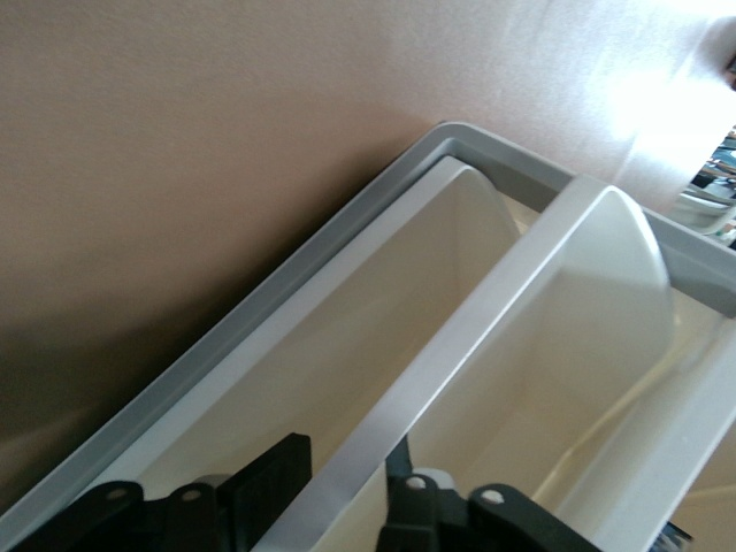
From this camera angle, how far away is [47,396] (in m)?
0.155

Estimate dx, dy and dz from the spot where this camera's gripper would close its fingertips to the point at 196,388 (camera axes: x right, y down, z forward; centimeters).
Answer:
(-5.9, -2.0, 1.0)

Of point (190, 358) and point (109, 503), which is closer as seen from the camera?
point (109, 503)

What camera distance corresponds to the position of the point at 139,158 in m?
0.128

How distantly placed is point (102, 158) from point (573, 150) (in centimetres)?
36.6

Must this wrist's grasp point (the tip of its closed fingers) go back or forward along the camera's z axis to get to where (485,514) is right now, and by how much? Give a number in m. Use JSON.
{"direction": "back", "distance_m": 0.062}

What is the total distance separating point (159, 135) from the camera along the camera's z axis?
0.128m

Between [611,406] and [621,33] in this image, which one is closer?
[611,406]

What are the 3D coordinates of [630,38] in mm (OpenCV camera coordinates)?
(189, -177, 323)

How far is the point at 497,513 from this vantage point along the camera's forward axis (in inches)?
4.00

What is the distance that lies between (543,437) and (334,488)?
0.252 meters

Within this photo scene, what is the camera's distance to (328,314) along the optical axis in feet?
0.641

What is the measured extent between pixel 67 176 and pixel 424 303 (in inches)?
7.20

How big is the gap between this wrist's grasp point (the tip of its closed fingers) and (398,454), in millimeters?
38

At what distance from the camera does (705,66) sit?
532mm

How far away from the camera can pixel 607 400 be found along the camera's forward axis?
0.830ft

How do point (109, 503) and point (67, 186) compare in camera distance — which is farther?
point (67, 186)

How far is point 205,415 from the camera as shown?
17.2 cm

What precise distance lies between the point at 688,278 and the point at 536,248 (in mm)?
66

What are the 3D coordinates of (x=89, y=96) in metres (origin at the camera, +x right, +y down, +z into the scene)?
(-0.070, -0.046, 0.110)

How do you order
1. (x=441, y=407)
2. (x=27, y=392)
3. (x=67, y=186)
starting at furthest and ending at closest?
(x=441, y=407) > (x=27, y=392) > (x=67, y=186)

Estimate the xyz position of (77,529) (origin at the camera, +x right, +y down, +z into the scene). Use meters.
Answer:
(-0.061, 0.052, 0.092)

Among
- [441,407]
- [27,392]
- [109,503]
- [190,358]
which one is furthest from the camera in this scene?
[441,407]

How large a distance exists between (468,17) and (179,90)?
130 mm

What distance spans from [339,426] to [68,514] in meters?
0.167

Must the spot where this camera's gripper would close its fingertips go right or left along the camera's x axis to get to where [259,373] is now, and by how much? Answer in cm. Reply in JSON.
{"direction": "left", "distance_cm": 3.5}

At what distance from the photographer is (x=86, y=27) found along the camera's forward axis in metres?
0.102
